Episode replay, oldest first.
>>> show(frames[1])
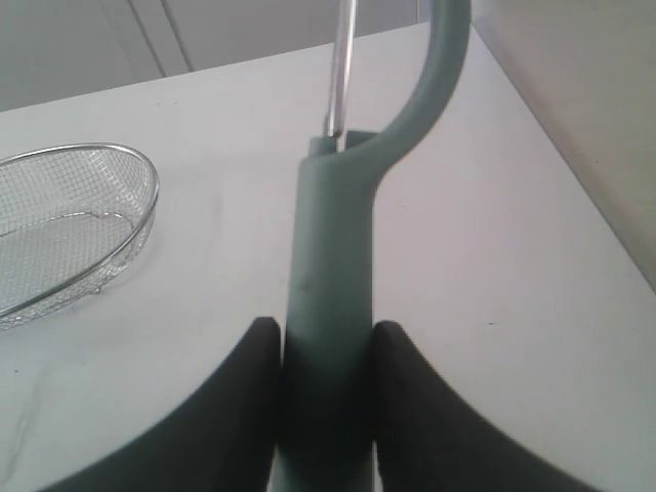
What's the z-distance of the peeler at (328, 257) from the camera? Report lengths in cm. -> 10.7
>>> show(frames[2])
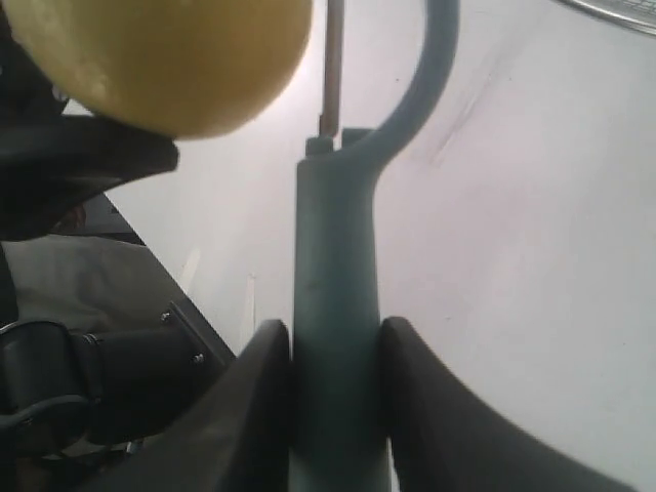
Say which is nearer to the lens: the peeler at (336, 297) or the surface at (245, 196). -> peeler at (336, 297)
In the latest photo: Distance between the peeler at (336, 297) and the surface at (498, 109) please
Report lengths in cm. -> 21.9
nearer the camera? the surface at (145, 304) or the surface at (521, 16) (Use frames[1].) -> surface at (145, 304)
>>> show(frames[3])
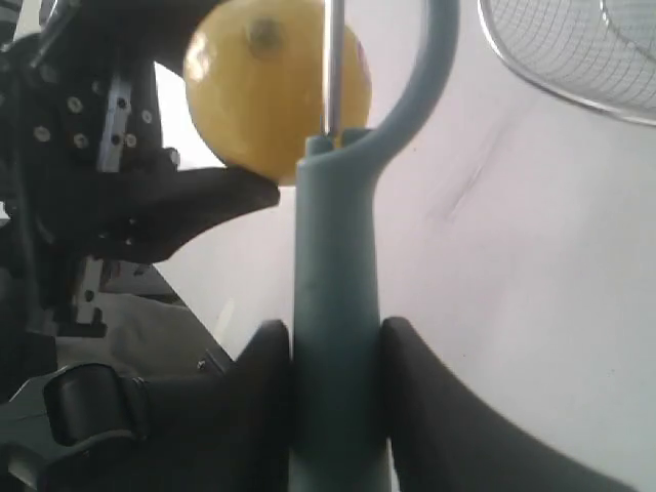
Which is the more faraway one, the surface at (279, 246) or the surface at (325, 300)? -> surface at (279, 246)
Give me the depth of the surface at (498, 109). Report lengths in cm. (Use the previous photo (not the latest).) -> 28.4
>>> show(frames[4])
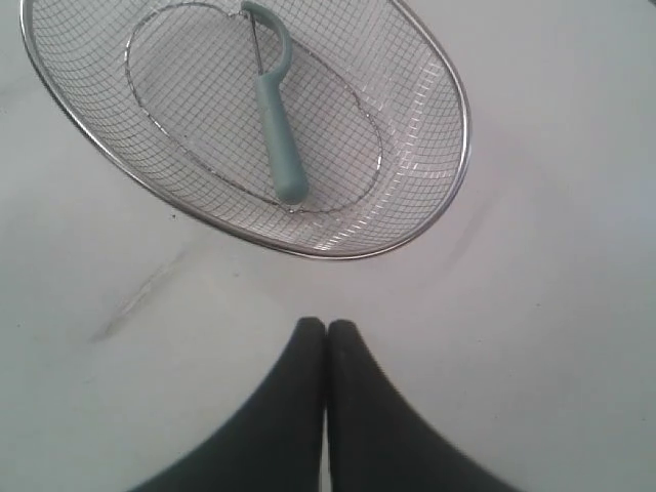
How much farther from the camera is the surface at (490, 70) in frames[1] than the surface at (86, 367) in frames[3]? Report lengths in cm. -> 17.7
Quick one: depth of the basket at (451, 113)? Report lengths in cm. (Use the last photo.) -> 35.4
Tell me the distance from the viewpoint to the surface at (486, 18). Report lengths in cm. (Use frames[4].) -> 43.8
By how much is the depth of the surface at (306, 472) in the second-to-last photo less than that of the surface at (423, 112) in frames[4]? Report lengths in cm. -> 32.0
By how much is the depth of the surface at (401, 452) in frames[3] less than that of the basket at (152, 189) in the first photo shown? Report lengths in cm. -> 43.6
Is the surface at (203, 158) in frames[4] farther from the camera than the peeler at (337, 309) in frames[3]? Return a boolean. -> true
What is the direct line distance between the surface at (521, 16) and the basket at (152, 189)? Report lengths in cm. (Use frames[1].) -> 54.5
